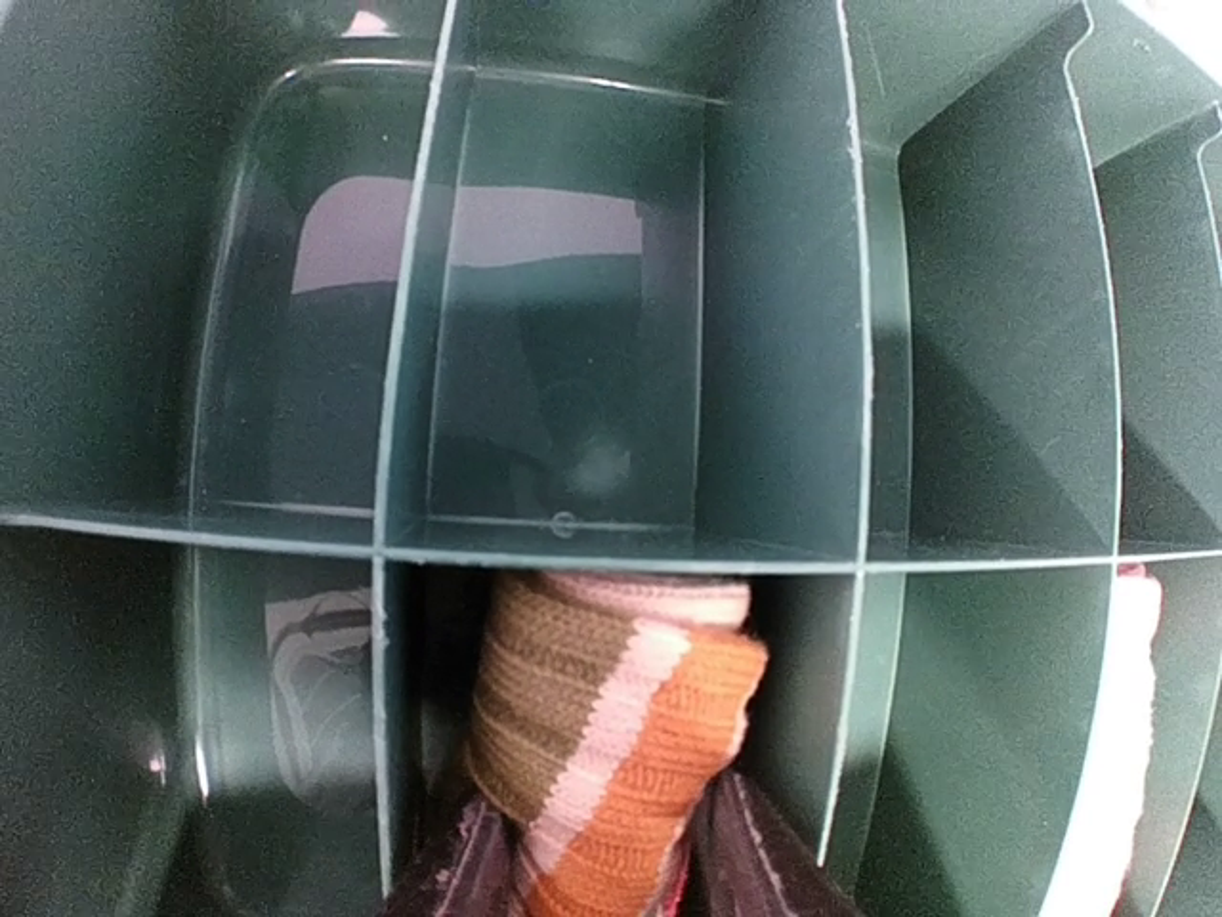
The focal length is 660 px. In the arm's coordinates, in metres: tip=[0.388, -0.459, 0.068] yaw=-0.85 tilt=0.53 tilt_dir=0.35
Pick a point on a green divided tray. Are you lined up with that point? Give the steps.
Green divided tray: at (821, 300)
Going straight down, the gripper lands at: (609, 803)
Offset right in the picture ≈ 0.031 m
Offset up in the picture ≈ 0.075 m
Picture right, in the arm's axes = (cos(yaw), sin(yaw)) = (cos(-0.85), sin(-0.85)) = (0.660, -0.751)
Picture up, in the arm's axes = (-sin(yaw), cos(yaw)) = (0.751, 0.660)
Move = offset right × picture right + offset up × picture up = 0.031 × (0.660, -0.751) + 0.075 × (0.751, 0.660) = (0.077, 0.026) m
Goal = tip + move = (0.388, -0.459) + (0.077, 0.026) = (0.465, -0.433) m
Length of the move = √(0.077² + 0.026²) = 0.081 m
Lined up (within 0.02 m)? 0.081 ≥ 0.02, so no
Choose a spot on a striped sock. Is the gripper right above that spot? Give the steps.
Striped sock: at (617, 682)
Going straight down, the gripper lands at: (609, 803)
Offset right in the picture ≈ -0.003 m
Offset up in the picture ≈ 0.025 m
Picture right, in the arm's axes = (cos(yaw), sin(yaw)) = (cos(-0.85), sin(-0.85)) = (0.660, -0.751)
Picture up, in the arm's axes = (-sin(yaw), cos(yaw)) = (0.751, 0.660)
Move = offset right × picture right + offset up × picture up = -0.003 × (0.660, -0.751) + 0.025 × (0.751, 0.660) = (0.017, 0.019) m
Goal = tip + move = (0.388, -0.459) + (0.017, 0.019) = (0.405, -0.440) m
Length of the move = √(0.017² + 0.019²) = 0.025 m
Lined up (within 0.02 m)? 0.025 ≥ 0.02, so no
